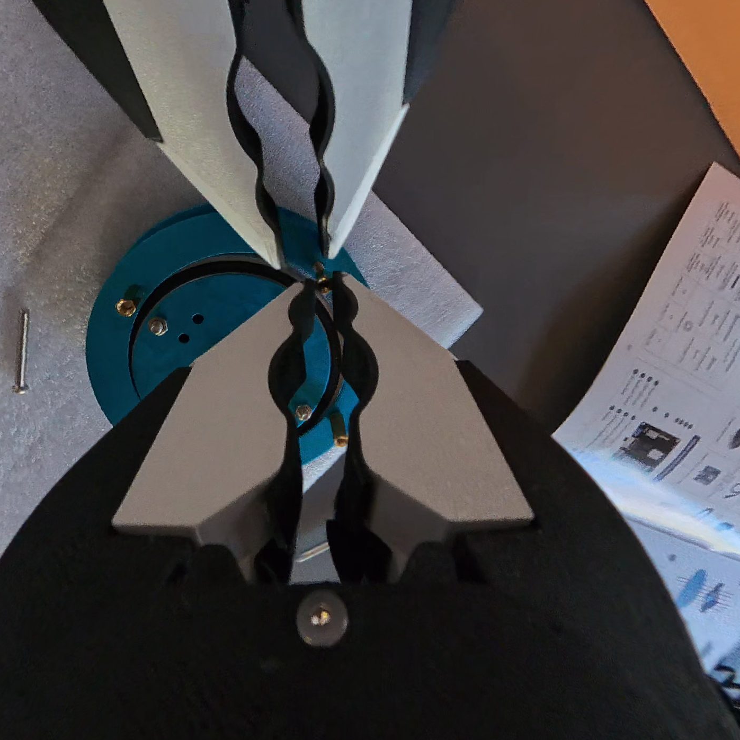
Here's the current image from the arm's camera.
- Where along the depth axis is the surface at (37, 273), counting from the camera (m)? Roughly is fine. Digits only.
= 0.16
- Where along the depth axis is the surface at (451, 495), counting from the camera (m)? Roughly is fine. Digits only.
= 0.07
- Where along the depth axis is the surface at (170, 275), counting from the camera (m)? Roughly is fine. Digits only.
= 0.15
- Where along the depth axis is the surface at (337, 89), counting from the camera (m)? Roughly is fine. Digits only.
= 0.10
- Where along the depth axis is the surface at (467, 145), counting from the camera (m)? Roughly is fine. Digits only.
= 0.19
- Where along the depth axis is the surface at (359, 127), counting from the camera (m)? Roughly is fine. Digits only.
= 0.11
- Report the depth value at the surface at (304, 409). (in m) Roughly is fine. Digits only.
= 0.19
